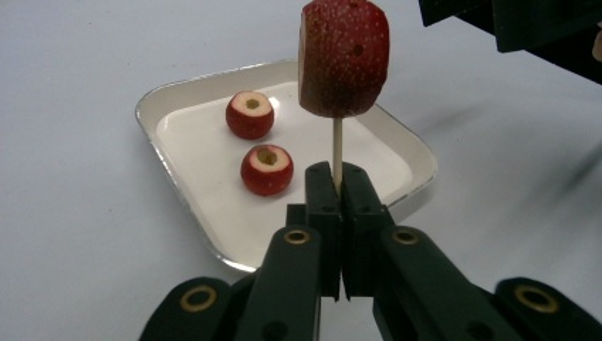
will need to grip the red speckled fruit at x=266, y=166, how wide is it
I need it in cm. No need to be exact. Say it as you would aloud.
Three centimetres.
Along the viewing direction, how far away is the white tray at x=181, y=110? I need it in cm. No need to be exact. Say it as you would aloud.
Twenty-one centimetres.
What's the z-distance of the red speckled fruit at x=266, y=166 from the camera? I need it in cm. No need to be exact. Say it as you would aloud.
Sixteen centimetres.
